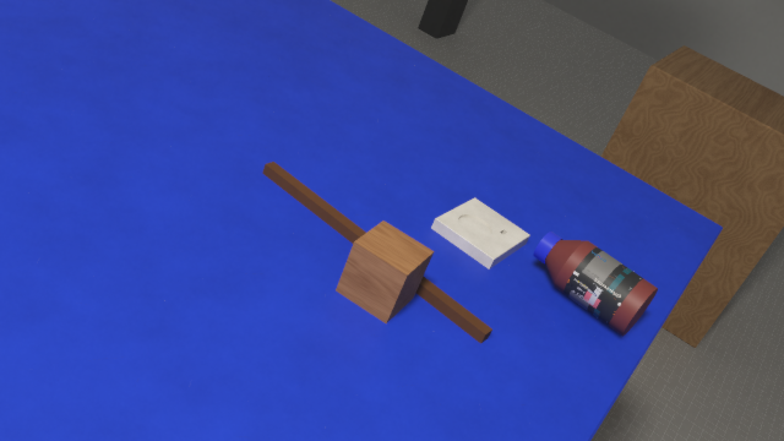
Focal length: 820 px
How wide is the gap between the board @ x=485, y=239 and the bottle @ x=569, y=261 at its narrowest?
0.022m
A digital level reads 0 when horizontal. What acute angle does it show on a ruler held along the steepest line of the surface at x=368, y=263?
90 deg
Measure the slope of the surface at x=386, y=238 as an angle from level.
0 deg
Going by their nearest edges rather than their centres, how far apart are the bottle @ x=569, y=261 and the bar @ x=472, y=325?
0.112m
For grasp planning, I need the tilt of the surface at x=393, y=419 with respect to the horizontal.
0 deg
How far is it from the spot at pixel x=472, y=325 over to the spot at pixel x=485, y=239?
0.136m
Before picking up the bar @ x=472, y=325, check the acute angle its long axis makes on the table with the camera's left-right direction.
39 deg
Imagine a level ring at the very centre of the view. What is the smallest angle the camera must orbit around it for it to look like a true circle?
58 deg
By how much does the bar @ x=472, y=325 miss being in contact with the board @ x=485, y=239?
0.085m
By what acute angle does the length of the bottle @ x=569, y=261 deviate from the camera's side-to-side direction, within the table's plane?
39 deg
